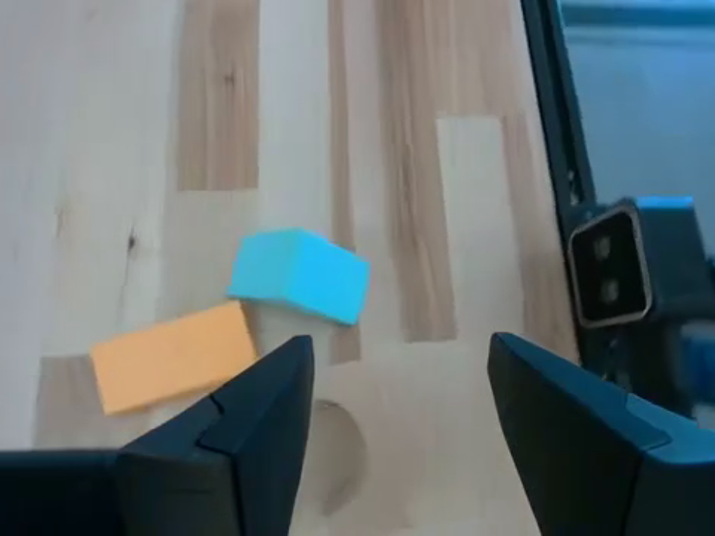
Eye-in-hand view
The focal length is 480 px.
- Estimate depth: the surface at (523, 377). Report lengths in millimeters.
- The camera sees the surface at (523, 377) at a depth of 88mm.
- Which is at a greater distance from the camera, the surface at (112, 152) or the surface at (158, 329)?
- Of the surface at (112, 152) and the surface at (158, 329), the one sitting further away is the surface at (112, 152).
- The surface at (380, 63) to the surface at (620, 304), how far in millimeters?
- The surface at (380, 63) and the surface at (620, 304) are 162mm apart.
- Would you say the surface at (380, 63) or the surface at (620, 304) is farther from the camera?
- As for the surface at (380, 63) and the surface at (620, 304), the farther away is the surface at (380, 63).
